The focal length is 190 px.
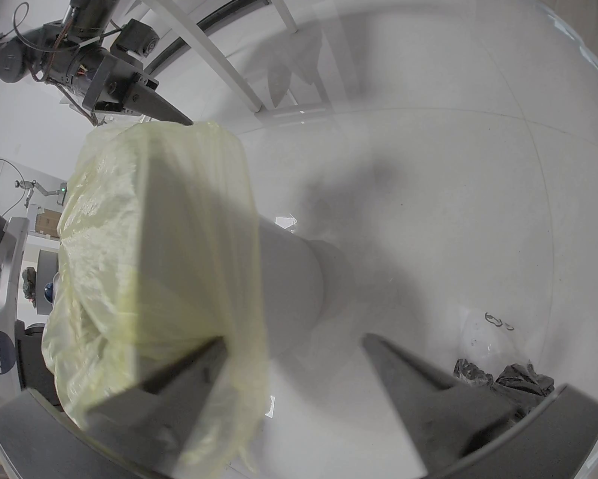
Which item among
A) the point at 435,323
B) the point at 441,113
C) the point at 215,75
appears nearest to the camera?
the point at 435,323

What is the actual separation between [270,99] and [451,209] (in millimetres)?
434

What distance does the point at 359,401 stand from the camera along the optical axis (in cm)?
22.1

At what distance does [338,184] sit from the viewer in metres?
0.29

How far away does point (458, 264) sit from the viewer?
20.7 cm

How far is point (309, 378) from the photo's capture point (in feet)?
0.84

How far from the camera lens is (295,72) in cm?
38.4

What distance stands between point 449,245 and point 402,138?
17.4cm

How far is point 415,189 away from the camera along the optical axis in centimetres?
24.5

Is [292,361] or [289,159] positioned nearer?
[292,361]

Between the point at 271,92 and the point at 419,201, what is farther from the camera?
the point at 271,92

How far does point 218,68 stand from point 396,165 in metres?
0.37

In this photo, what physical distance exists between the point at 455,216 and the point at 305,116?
1.029 ft

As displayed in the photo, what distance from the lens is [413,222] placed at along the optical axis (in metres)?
0.24

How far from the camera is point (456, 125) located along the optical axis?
0.748 ft

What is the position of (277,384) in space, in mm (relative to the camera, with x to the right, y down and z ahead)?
(-34, 239, 273)

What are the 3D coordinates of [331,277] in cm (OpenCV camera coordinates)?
(4.6, 5.4, 27.2)

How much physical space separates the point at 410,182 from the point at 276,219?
0.22 metres

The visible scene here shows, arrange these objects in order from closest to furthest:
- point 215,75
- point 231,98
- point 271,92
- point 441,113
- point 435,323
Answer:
point 435,323
point 441,113
point 271,92
point 231,98
point 215,75

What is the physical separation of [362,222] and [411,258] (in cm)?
8.4

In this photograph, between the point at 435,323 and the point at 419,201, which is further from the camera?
the point at 419,201

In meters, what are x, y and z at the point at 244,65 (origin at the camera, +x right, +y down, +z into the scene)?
(-0.173, -0.569, 0.485)

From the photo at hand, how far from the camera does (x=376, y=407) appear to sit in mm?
210
